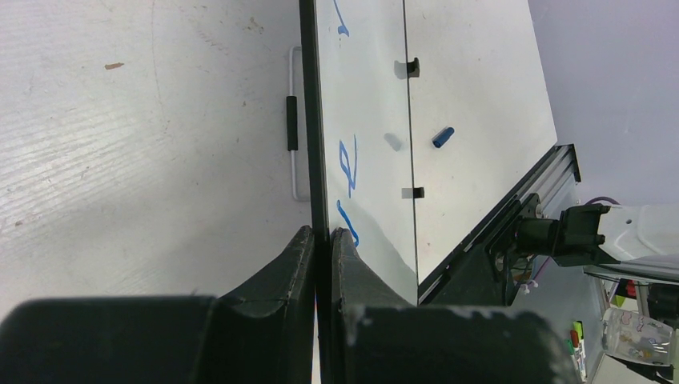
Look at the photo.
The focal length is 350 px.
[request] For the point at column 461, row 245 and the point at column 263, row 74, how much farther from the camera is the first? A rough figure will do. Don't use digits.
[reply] One hundred ninety-four millimetres
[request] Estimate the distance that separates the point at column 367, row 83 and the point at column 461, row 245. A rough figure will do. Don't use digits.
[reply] Three hundred eighty-five millimetres
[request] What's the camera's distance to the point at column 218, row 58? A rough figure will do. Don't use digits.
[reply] Two hundred ninety-six millimetres
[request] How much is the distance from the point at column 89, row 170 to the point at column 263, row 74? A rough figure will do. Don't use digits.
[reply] One hundred sixty-two millimetres
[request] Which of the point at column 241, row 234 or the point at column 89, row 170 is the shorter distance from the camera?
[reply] The point at column 89, row 170
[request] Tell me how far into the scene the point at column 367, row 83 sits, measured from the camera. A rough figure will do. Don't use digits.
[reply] One hundred ninety-six millimetres
